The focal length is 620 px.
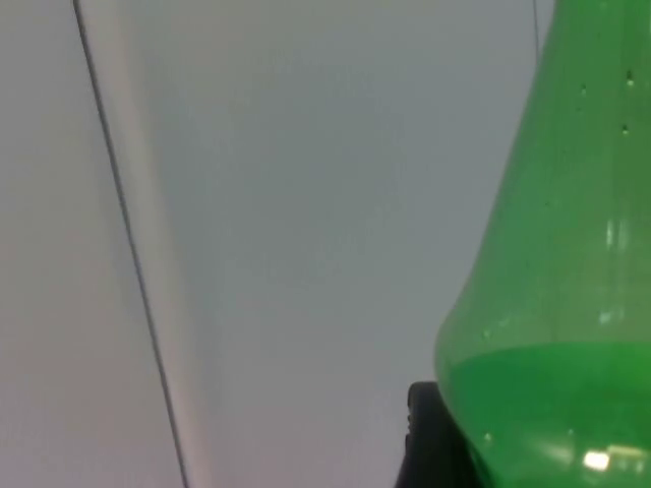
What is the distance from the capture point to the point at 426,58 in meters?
0.41

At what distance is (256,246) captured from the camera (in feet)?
1.17

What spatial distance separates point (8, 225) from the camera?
28.6 centimetres

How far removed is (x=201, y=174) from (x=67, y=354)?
11.3 cm

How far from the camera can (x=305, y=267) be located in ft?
1.26

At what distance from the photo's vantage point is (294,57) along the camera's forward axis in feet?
1.14

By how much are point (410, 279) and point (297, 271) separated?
0.10 m

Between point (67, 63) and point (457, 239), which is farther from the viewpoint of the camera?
point (457, 239)

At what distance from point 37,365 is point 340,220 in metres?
0.19

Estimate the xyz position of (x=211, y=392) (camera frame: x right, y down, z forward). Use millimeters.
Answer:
(-67, 79, 356)

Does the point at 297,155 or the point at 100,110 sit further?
the point at 297,155

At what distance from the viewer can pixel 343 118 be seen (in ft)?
1.25

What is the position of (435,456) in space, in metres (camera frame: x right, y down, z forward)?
(0.015, 0.028, 0.087)

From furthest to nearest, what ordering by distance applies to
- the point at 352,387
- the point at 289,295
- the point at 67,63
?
1. the point at 352,387
2. the point at 289,295
3. the point at 67,63

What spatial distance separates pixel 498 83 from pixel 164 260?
11.37 inches

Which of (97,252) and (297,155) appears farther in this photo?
(297,155)

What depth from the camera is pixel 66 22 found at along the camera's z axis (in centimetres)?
28.5

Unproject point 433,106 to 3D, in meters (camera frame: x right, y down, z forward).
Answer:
(0.072, -0.103, 0.431)

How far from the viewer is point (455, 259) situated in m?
0.47

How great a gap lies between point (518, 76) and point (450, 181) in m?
0.10

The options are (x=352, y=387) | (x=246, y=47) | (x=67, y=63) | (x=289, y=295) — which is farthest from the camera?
(x=352, y=387)

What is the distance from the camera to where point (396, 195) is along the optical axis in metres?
0.42

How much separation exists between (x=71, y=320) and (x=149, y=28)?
0.15m
